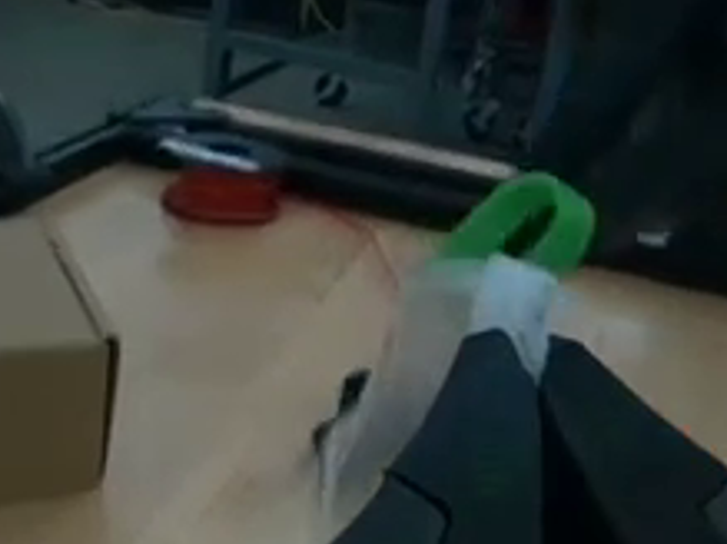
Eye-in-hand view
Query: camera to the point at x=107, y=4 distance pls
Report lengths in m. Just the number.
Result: 4.960
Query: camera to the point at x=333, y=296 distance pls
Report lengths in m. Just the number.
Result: 0.514
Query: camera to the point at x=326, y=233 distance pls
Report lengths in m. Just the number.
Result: 0.590
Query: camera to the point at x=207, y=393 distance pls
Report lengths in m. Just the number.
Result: 0.412
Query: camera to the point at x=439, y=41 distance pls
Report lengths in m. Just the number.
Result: 2.749
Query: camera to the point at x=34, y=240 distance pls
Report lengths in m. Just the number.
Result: 0.387
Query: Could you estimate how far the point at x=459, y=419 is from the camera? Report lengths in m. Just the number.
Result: 0.085
